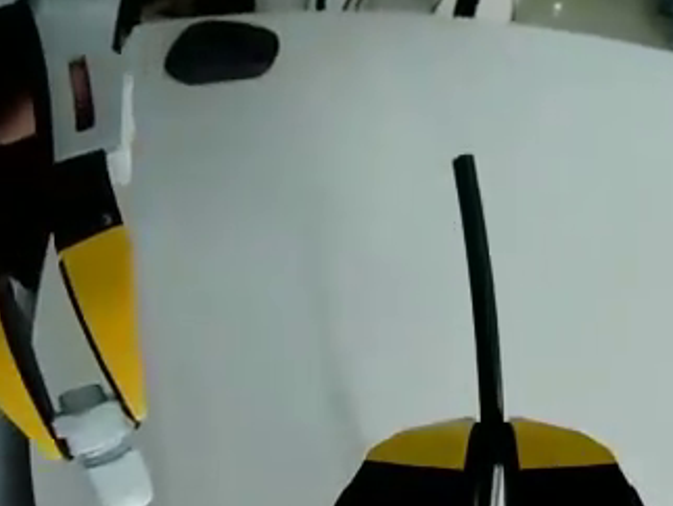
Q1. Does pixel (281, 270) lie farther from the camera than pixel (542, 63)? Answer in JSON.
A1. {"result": false}

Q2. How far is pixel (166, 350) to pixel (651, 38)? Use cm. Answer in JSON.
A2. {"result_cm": 300.7}

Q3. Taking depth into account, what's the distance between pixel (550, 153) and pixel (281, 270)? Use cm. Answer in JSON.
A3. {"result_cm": 22.3}

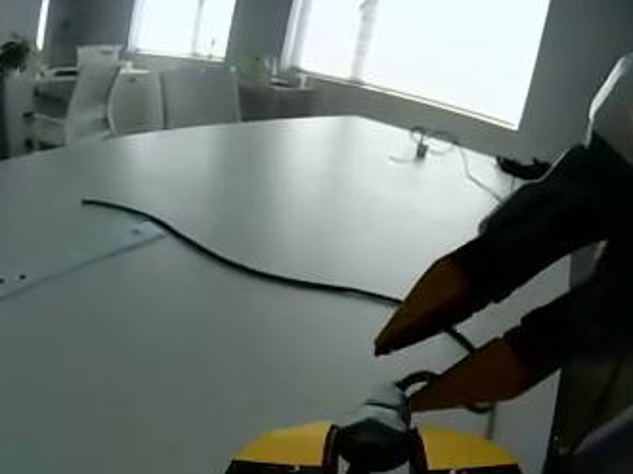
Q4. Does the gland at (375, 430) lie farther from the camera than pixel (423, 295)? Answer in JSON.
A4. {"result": false}

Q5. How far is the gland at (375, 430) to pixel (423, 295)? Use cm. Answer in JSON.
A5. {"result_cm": 6.9}

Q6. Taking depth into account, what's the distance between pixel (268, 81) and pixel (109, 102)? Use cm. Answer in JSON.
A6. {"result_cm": 116.9}

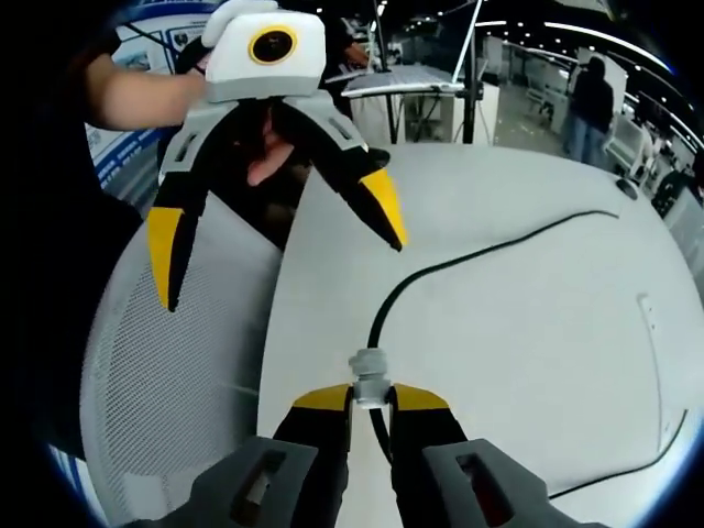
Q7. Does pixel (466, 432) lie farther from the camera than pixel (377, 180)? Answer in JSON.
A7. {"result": true}

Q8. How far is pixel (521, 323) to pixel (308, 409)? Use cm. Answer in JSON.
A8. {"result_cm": 23.5}

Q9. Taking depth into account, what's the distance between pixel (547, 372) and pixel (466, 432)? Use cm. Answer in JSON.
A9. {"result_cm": 10.7}

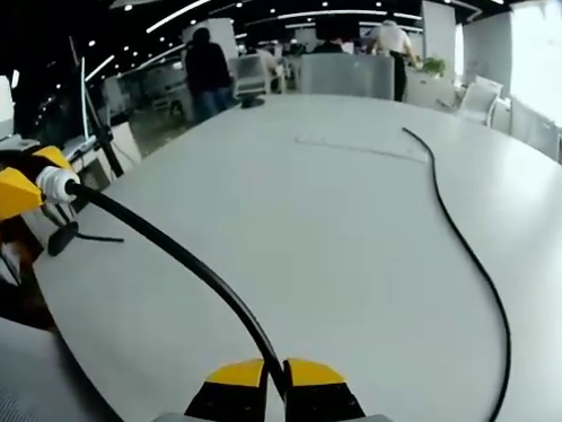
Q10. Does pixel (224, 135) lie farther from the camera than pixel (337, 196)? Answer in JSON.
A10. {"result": true}

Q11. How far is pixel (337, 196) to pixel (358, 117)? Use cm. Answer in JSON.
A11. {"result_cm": 44.5}

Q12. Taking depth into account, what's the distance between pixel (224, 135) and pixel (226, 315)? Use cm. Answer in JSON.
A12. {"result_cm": 55.5}

